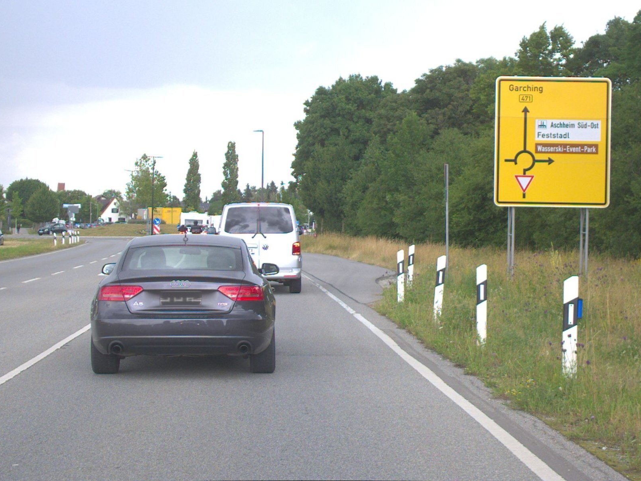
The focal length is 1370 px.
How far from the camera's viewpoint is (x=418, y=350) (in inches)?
660

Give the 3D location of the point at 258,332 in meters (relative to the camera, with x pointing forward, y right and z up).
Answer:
(12.73, -0.58, -0.84)

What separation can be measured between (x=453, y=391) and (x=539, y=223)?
147ft

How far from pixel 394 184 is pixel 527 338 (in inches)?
2392

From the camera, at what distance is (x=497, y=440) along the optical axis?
31.3 ft

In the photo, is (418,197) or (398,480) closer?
(398,480)

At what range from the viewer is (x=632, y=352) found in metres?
15.9

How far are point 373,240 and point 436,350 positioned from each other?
5558 cm

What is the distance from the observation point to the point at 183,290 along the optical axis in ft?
41.6

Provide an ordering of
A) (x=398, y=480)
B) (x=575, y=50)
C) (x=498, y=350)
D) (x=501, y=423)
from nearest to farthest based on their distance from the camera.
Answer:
(x=398, y=480), (x=501, y=423), (x=498, y=350), (x=575, y=50)

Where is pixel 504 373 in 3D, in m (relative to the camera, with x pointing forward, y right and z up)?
(14.11, 1.89, -1.36)

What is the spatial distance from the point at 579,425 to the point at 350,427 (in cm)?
167

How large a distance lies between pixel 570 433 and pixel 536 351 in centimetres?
566

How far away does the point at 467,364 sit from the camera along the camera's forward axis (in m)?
14.6

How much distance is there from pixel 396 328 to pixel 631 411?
9.51 m

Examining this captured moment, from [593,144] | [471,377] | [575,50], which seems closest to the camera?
[471,377]

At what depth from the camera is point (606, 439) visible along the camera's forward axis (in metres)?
9.39

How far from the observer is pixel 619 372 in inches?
555

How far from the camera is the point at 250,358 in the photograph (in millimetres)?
12968

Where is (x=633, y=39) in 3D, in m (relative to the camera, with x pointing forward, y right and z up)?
(77.45, 17.65, 11.23)

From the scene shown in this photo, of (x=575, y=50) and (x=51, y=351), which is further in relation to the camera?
(x=575, y=50)

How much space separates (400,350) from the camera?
54.7 feet
